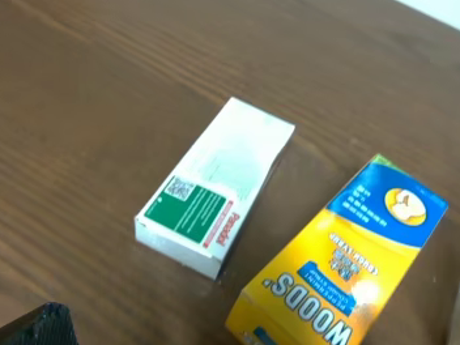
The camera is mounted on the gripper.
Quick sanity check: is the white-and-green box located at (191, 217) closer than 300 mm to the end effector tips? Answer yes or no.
Yes.

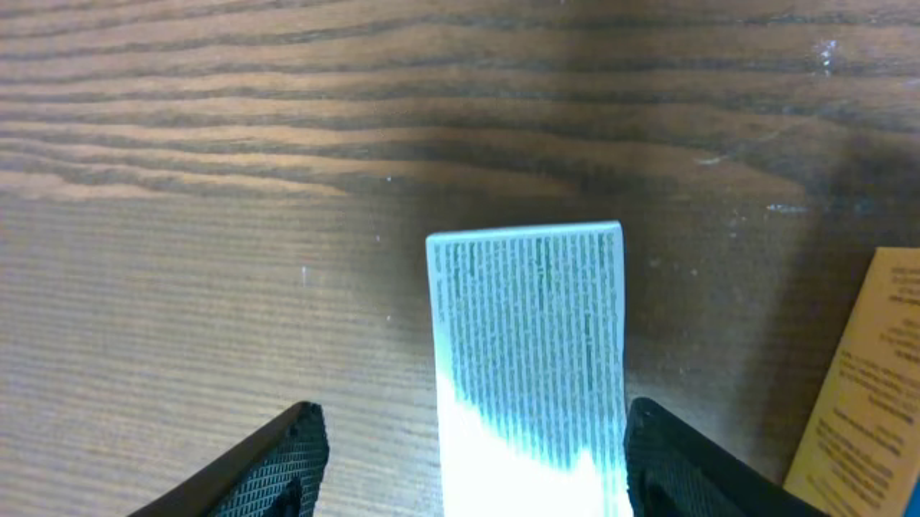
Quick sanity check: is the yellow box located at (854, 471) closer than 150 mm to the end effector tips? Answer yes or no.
Yes.

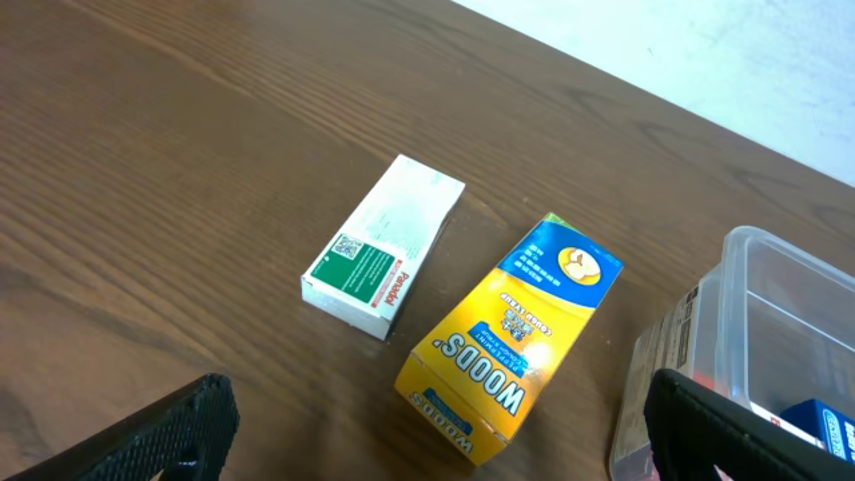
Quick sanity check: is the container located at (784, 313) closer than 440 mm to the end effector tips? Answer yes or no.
Yes.

